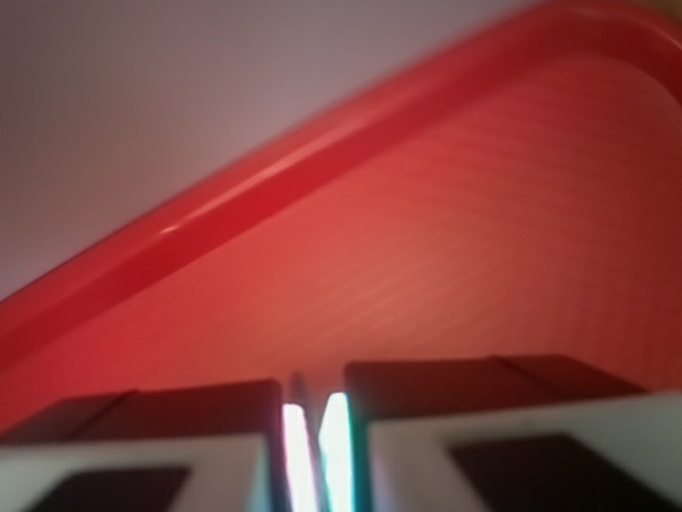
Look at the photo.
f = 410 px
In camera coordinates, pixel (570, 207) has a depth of 14.9 cm.
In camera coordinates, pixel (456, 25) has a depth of 14.6 cm.
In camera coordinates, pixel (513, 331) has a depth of 14.3 cm.
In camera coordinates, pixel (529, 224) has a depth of 14.9 cm.
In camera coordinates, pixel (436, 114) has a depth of 15.3 cm.
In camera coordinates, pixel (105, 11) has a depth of 14.8 cm.
